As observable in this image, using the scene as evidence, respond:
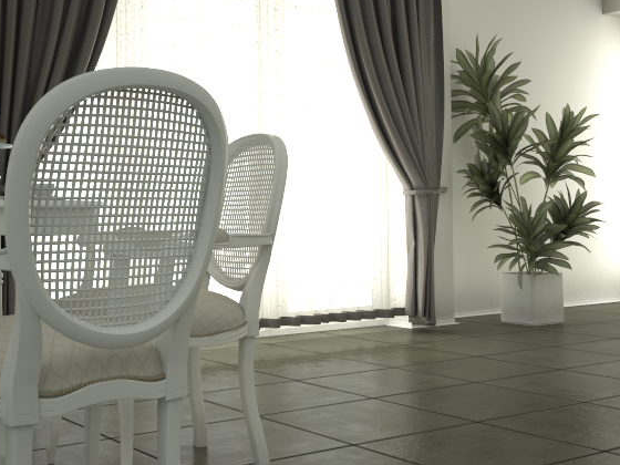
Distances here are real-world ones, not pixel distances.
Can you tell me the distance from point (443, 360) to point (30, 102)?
2.54m

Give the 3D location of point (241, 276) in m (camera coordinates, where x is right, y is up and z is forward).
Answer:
(-0.22, -0.14, 3.18)

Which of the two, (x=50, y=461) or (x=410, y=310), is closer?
(x=50, y=461)

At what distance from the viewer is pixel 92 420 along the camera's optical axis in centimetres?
242

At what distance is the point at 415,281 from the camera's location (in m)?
6.44

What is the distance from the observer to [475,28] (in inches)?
296

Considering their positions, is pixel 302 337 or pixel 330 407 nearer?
pixel 330 407

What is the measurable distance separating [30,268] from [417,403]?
2.61m

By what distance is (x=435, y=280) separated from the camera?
22.6ft

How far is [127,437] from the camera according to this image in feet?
8.92

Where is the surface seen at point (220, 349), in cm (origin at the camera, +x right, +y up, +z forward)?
(-52, -69, 579)

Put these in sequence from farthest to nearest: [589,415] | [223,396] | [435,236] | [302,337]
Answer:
[435,236] > [302,337] > [223,396] > [589,415]

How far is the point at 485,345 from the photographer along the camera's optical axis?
19.0 ft

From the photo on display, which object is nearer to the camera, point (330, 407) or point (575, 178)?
point (330, 407)

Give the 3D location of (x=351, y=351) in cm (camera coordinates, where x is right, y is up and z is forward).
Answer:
(24, -68, 563)

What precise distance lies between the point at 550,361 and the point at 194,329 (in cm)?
286

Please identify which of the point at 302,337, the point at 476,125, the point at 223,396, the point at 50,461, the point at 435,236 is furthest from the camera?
the point at 476,125

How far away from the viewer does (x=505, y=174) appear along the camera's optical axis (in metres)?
7.19

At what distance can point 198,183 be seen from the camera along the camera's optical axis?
1.98 m

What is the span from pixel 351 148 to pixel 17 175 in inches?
189

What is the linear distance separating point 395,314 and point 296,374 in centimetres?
191

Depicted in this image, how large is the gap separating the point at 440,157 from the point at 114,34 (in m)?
2.41

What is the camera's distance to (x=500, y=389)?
4380mm
